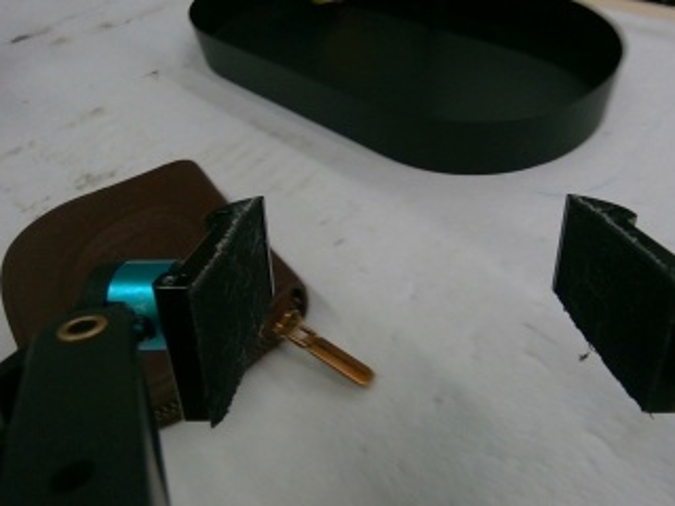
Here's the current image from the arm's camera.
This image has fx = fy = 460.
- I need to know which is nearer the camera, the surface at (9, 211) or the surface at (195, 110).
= surface at (9, 211)
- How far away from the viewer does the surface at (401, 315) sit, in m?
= 0.170
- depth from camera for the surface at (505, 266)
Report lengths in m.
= 0.177
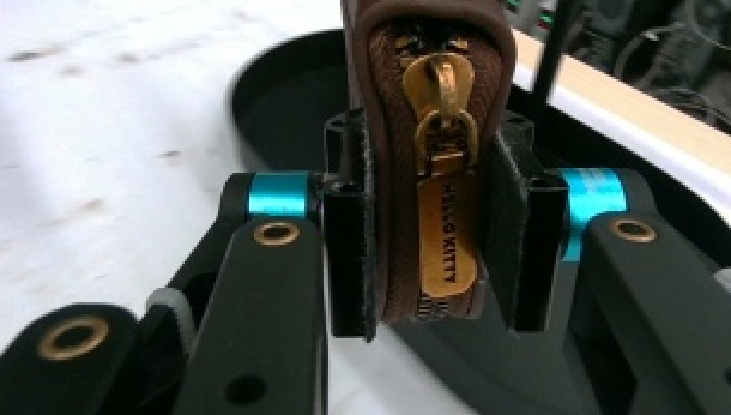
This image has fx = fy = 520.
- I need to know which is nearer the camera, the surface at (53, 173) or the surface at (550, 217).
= surface at (550, 217)
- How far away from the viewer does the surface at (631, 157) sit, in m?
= 0.264
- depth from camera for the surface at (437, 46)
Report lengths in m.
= 0.088
